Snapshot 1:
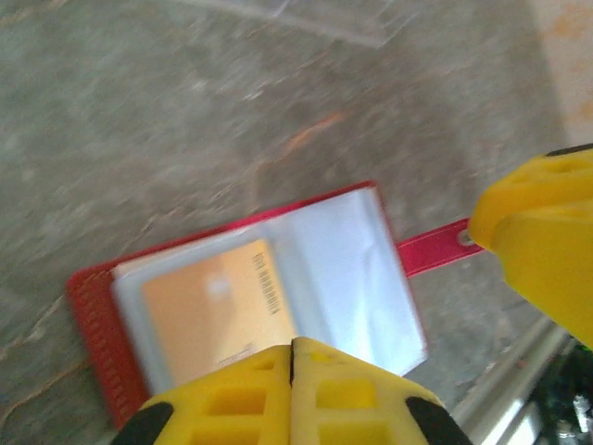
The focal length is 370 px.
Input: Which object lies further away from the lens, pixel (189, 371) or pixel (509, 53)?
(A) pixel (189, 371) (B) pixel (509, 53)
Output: (B) pixel (509, 53)
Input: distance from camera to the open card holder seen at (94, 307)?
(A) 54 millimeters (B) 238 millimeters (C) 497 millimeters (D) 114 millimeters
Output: (D) 114 millimeters
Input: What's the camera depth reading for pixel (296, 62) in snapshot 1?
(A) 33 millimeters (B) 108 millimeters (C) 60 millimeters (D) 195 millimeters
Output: (D) 195 millimeters
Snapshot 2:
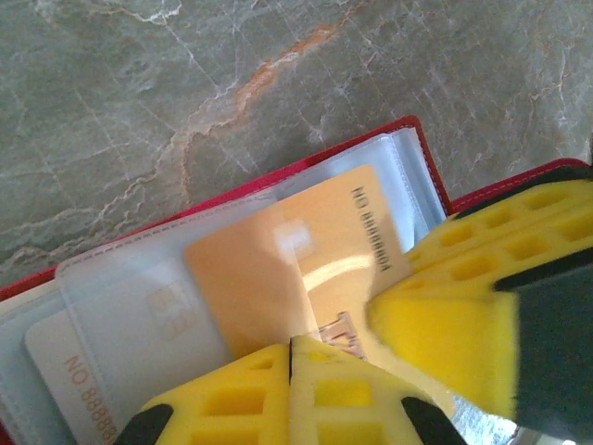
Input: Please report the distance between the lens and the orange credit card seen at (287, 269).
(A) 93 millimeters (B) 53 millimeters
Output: (A) 93 millimeters
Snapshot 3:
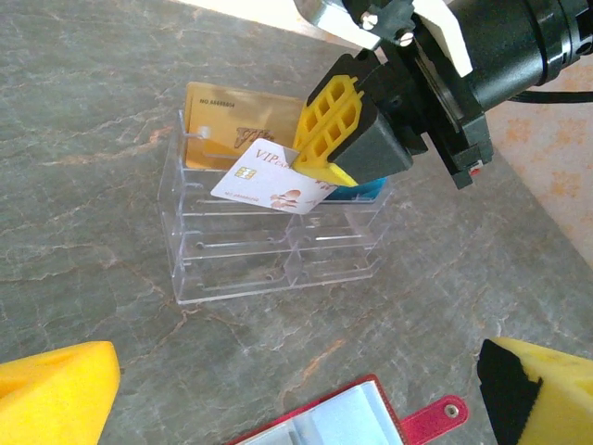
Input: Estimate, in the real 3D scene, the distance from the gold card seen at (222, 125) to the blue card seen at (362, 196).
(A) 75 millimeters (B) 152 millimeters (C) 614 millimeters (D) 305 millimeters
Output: (B) 152 millimeters
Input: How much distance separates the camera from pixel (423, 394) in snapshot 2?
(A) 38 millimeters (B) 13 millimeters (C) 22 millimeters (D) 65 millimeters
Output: (D) 65 millimeters
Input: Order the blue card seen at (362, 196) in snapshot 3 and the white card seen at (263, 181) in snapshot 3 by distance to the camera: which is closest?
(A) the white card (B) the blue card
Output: (A) the white card
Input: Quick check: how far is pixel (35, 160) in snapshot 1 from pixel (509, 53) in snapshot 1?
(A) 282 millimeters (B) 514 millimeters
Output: (B) 514 millimeters
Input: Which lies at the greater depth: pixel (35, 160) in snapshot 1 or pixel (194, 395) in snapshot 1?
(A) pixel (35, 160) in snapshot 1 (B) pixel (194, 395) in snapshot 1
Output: (A) pixel (35, 160) in snapshot 1
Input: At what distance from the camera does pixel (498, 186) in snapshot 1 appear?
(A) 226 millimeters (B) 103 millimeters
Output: (B) 103 millimeters
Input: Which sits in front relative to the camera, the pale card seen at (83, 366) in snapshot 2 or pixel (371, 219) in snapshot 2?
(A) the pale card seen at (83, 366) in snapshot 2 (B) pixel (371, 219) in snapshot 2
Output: (A) the pale card seen at (83, 366) in snapshot 2
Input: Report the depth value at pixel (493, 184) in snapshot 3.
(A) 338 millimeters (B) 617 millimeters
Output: (B) 617 millimeters
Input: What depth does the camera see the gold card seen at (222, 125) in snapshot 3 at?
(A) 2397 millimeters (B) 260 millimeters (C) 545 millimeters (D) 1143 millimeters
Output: (B) 260 millimeters
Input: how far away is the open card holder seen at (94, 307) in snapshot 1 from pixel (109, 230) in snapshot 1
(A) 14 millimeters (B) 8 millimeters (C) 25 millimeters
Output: (C) 25 millimeters
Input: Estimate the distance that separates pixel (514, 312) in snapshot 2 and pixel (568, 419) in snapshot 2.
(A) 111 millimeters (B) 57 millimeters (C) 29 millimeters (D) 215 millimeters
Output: (C) 29 millimeters
